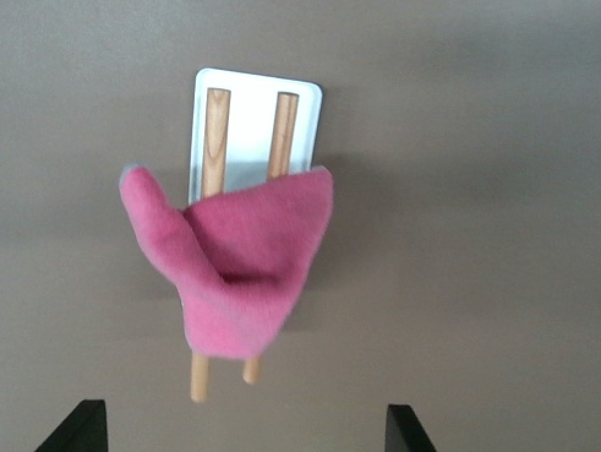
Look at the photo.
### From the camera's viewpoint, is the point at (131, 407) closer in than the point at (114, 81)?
no

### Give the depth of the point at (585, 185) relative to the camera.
44.2 centimeters

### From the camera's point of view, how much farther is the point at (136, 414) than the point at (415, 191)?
10.1 centimeters

